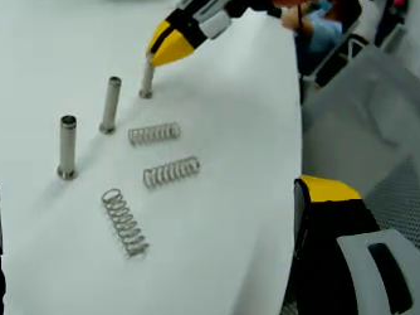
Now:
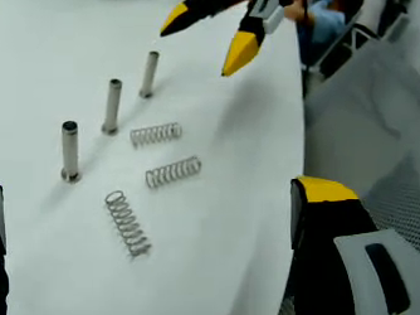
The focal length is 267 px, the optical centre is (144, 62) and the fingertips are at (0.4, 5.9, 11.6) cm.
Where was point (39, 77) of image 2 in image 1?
[39, 73]
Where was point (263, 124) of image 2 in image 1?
[261, 126]
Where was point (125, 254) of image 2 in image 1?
[122, 253]
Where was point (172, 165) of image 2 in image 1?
[171, 165]
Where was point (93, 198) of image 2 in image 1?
[90, 196]
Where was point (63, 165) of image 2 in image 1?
[60, 162]
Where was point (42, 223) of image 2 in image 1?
[38, 221]
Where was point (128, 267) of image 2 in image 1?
[125, 267]
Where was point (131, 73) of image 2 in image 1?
[130, 73]
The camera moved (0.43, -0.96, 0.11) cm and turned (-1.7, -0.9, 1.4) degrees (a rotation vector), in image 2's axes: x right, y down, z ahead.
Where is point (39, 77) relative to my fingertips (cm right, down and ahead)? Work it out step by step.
Same point in image 1: (39, 73)
Lens distortion: small
Without the rotation = (39, 73) rotated by (1.7, 0.9, -1.4) degrees = (44, 68)
Parallax in y = 68 - 77 = -9 px, too small to triangulate
Depth by eye: about 32.5 cm
Right of the camera: about -13.4 cm
Down from the camera: about 1.9 cm
From the fingertips = (right, down, depth) - fingertips = (-13.4, 1.9, 32.5) - (0.4, 5.9, 11.6) = (-13.8, -4.0, 20.9) cm
Between the fingers? no
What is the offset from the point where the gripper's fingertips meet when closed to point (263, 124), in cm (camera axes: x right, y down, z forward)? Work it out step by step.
Same point in image 1: (261, 126)
Lens distortion: too large to triangulate
Depth by eye: about 31.9 cm
Right of the camera: about 15.6 cm
Down from the camera: about 8.0 cm
From the fingertips = (right, down, depth) - fingertips = (15.6, 8.0, 31.9) - (0.4, 5.9, 11.6) = (15.2, 2.1, 20.3) cm
Between the fingers? no
